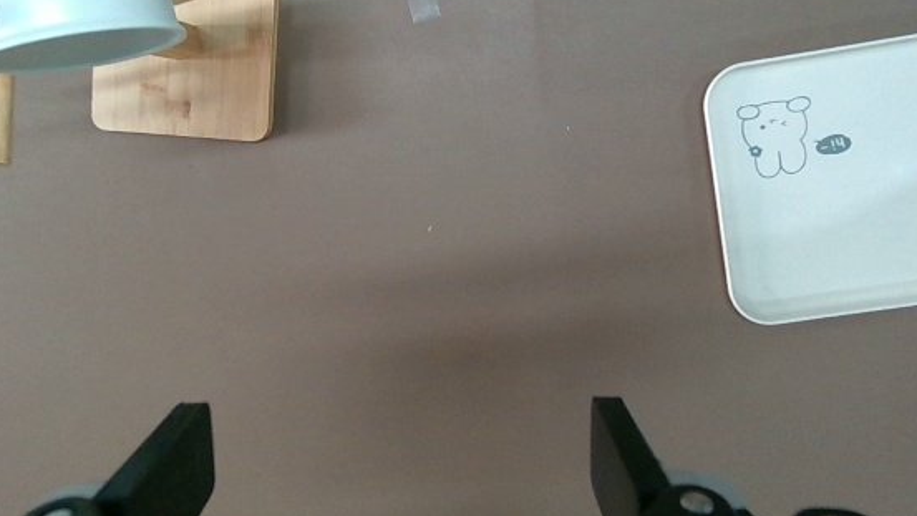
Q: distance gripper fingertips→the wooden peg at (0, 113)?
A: Around 28.7 cm.
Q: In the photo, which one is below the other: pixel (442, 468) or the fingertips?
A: Pixel (442, 468).
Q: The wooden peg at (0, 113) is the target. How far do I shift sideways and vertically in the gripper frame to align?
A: 21.8 cm to the left; 7.7 cm up.
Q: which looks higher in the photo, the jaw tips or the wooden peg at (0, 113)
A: The wooden peg at (0, 113).
